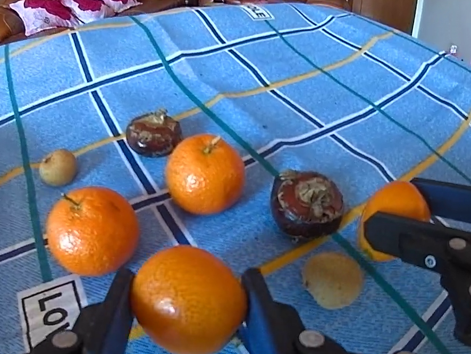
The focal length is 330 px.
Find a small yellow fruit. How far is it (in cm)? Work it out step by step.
Pixel: (57, 169)
Opposite edges: (58, 149), (58, 186)
Span in pixels = 186 - 149 = 37 px
True span ~ 2.5 cm
Distance from the camera = focal length * true span / span in pixels = 330 * 2.5 / 37 = 22.3 cm
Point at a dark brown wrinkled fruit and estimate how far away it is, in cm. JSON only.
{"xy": [308, 204], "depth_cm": 16.3}
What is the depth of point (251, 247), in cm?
17.1
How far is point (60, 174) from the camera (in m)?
0.210
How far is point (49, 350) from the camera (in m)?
0.070
